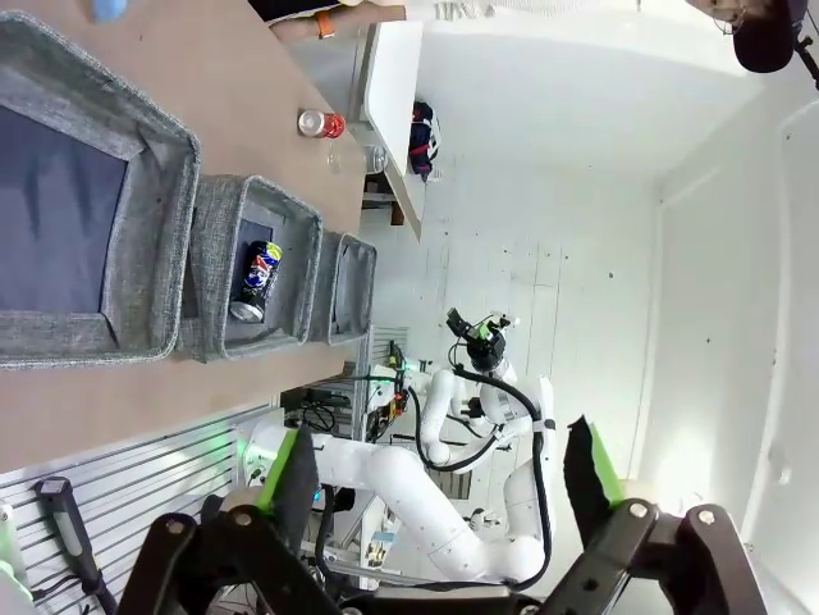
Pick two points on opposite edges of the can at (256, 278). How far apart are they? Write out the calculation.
True size ≈ 12.2 cm
Edge pixels: (243, 322), (268, 242)
Apparent size = √((268 - 243)² + (322 - 242)²) = 84 px
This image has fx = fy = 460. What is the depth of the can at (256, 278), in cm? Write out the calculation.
Distance = focal length · true size / apparent size = 460 · 12.2 / 84 = 66.8 cm
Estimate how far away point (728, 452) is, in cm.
200.0
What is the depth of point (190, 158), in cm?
40.8
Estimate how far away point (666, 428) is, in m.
2.869
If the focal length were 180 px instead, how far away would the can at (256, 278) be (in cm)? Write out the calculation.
Distance = focal length · true size / apparent size = 180 · 12.2 / 84 = 26.1 cm
